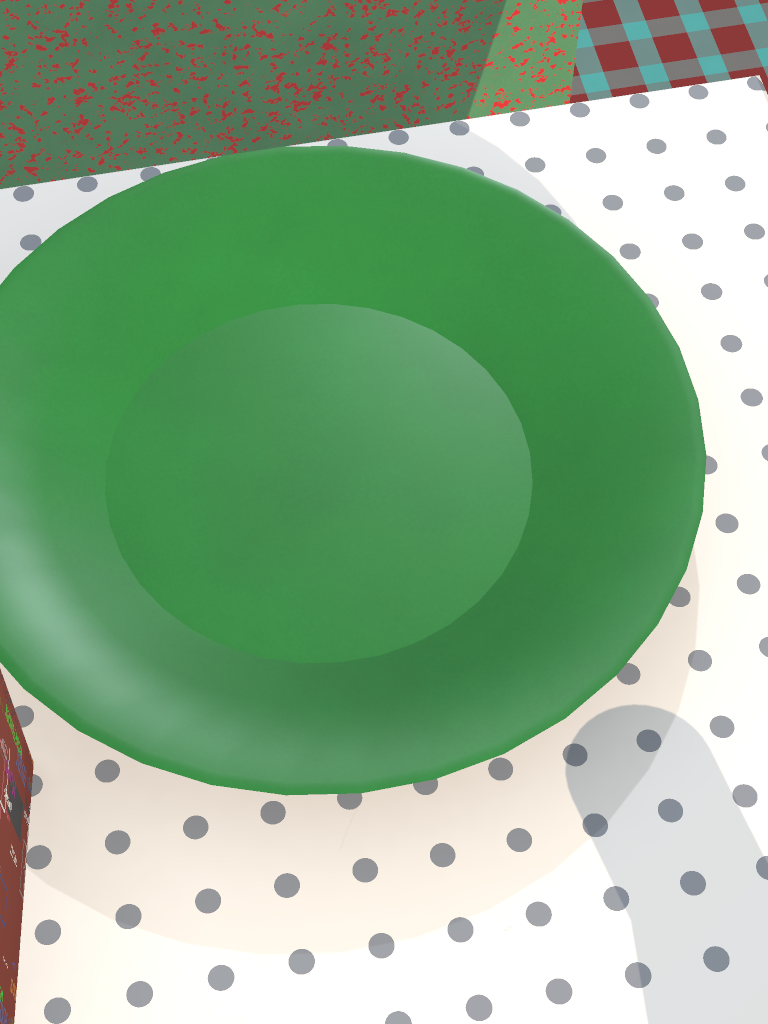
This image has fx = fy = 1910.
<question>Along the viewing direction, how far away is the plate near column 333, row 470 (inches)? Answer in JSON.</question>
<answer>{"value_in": 18.3}</answer>
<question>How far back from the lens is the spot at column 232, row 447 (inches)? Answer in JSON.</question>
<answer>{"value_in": 18.4}</answer>
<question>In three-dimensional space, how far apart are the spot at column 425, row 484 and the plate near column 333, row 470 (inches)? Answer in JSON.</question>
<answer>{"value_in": 0.9}</answer>
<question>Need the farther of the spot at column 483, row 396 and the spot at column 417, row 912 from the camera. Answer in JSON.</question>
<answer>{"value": "spot at column 483, row 396"}</answer>
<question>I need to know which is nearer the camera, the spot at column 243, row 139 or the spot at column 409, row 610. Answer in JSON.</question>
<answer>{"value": "spot at column 409, row 610"}</answer>
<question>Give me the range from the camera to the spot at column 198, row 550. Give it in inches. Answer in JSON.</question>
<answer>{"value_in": 17.8}</answer>
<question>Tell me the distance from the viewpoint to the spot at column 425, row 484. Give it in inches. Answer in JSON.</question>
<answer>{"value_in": 18.2}</answer>
